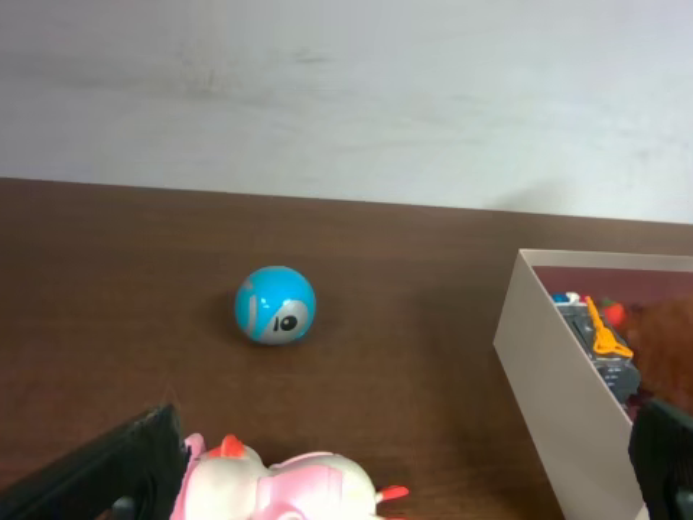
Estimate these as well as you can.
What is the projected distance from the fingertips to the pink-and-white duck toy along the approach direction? 72mm
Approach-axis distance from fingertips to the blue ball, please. 216mm
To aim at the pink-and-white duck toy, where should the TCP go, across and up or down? 44mm left, 112mm down
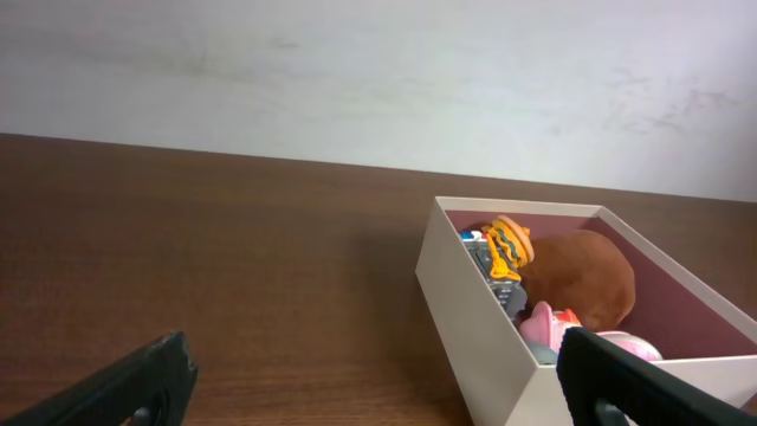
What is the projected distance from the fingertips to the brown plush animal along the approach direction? 206mm
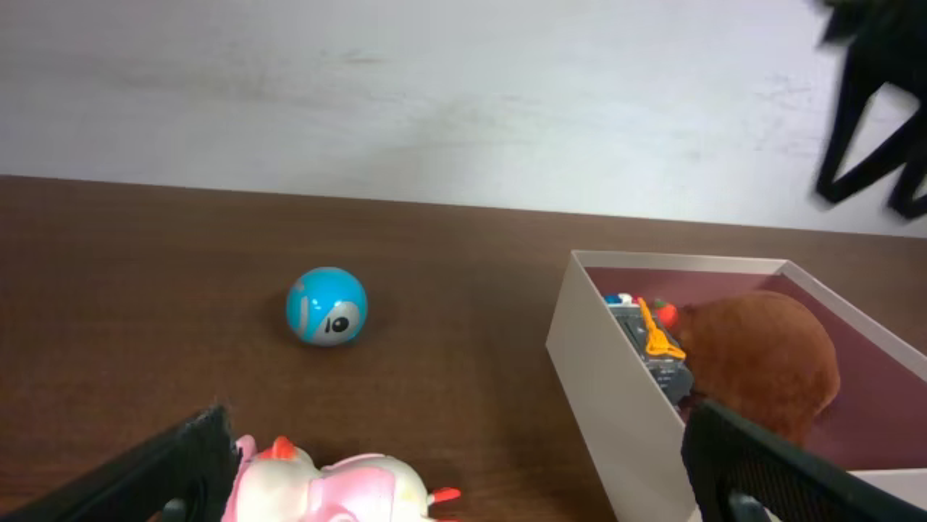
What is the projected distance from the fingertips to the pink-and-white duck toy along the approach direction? 73mm
